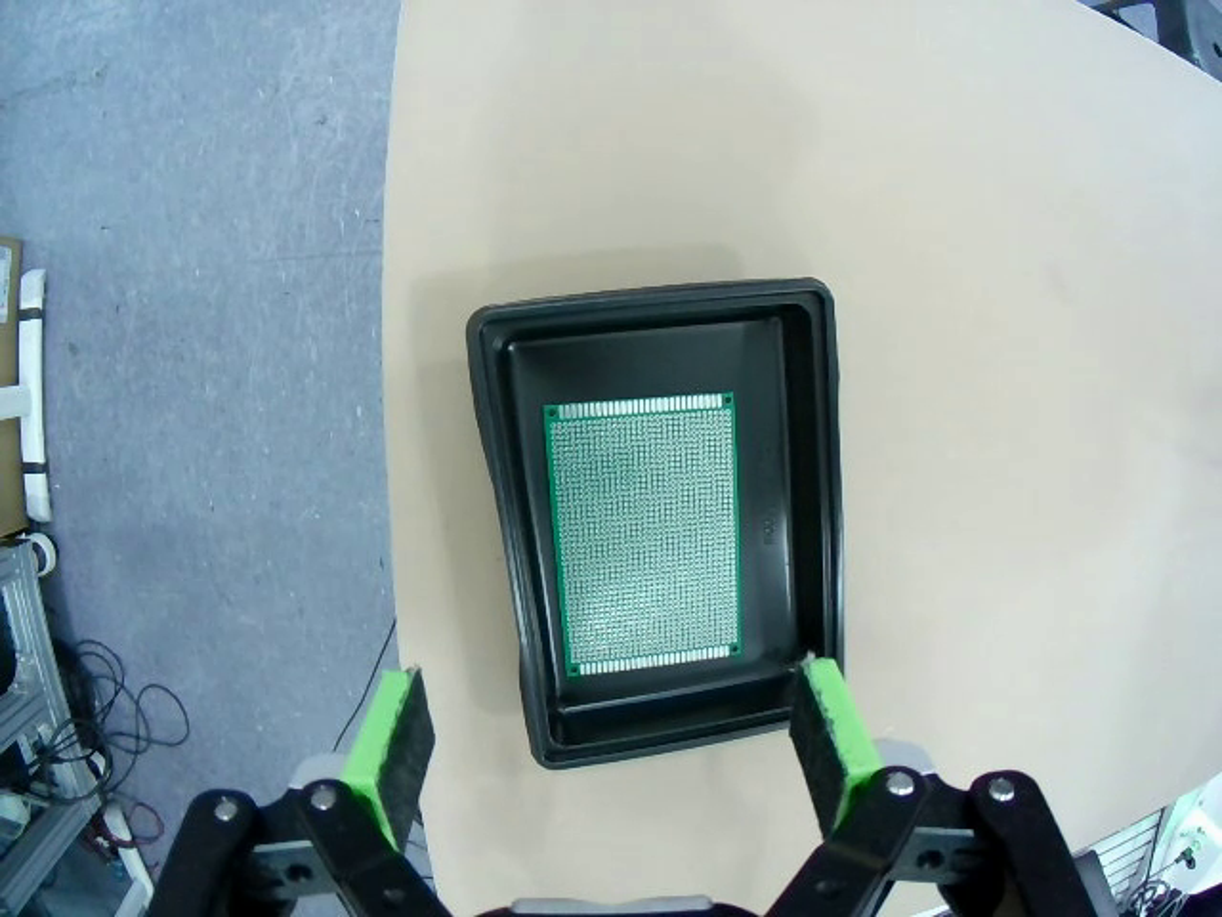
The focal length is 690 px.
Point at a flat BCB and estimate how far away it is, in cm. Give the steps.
Location: (644, 537)
Endpoints: (638, 400), (657, 665)
Apparent span = sqrt((657 - 638)^2 + (665 - 400)^2) = 266 px
Physical span ≈ 11.8 cm
Depth = focal length * physical span / apparent span = 690 * 11.8 / 266 = 30.6 cm
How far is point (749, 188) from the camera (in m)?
0.272
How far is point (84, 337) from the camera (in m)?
0.981
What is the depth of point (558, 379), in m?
0.269
